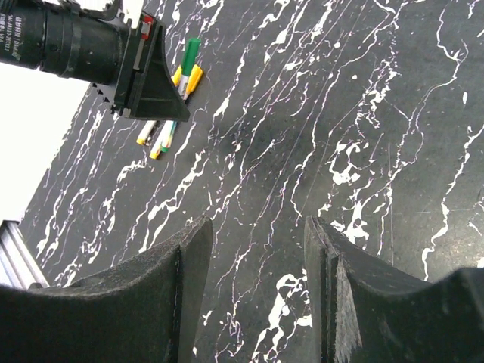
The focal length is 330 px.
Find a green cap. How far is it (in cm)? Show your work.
Location: (187, 69)
Edges: (185, 74), (195, 38)
Size in pixels = √((195 - 185)² + (74 - 38)²) = 37 px
True size ≈ 4.6 cm
Depth = focal length · true size / size in pixels = 330 · 4.6 / 37 = 41.0 cm
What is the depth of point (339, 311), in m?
0.08
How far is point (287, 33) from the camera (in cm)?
38.6
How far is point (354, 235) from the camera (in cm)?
27.6
